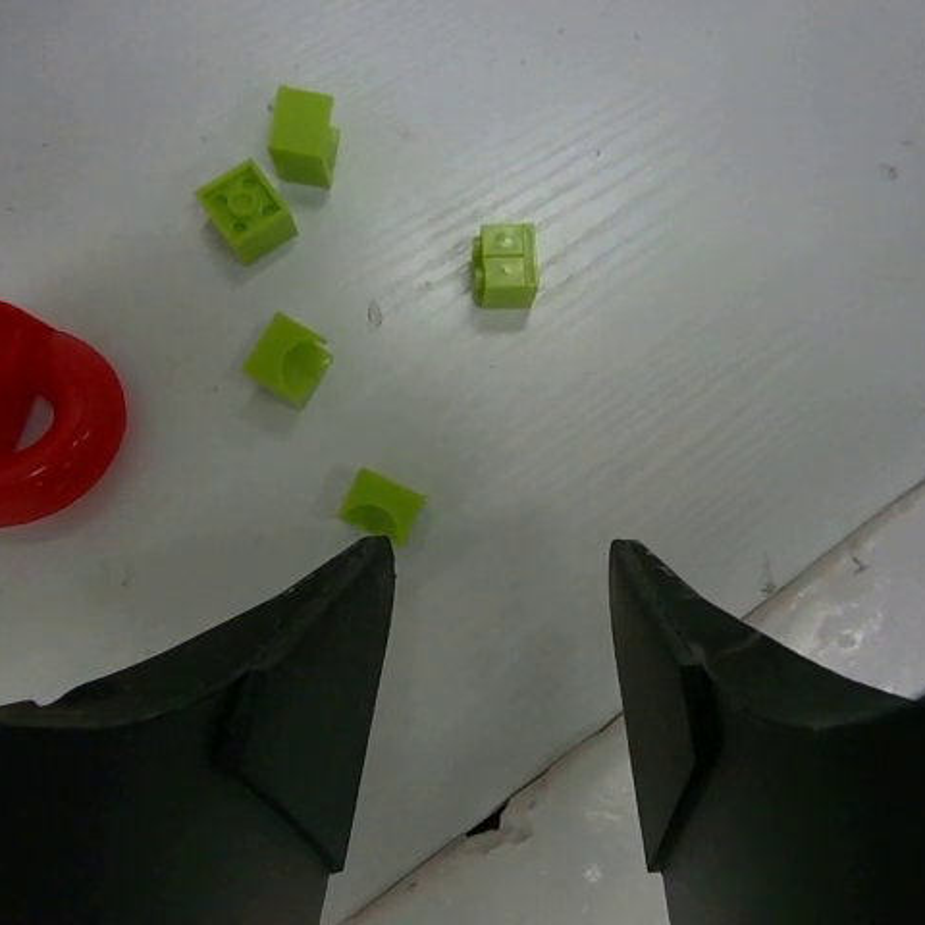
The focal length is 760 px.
(1) Which side of the image should the green brick at (241, 203) move toward to become horizontally centred?
Solution: Right
(2) Based on the photo, is the green brick at (241, 203) too wide to grip with fingers that open to 4 centimetres?
Solution: No
